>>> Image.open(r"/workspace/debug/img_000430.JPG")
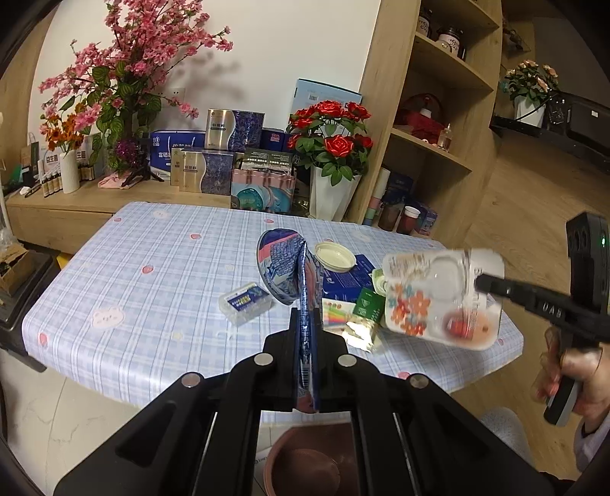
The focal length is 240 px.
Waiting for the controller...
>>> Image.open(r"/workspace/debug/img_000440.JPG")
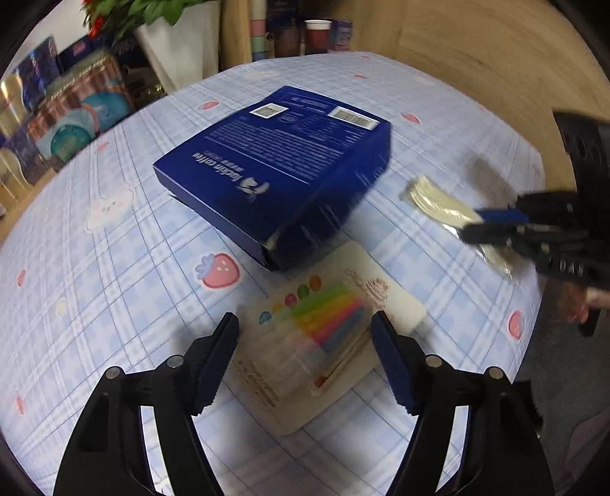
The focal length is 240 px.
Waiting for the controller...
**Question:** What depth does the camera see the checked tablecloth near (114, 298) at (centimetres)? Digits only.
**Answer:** 12.8

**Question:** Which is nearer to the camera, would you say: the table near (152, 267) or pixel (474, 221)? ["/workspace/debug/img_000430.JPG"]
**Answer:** table near (152, 267)

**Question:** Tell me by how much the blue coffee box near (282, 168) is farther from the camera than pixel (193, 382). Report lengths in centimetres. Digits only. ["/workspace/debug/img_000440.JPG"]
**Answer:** 6.7

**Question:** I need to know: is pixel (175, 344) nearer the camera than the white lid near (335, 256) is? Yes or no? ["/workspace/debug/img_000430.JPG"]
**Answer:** yes

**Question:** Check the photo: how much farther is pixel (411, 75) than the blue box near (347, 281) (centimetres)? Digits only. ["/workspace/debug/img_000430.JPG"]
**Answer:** 31.2

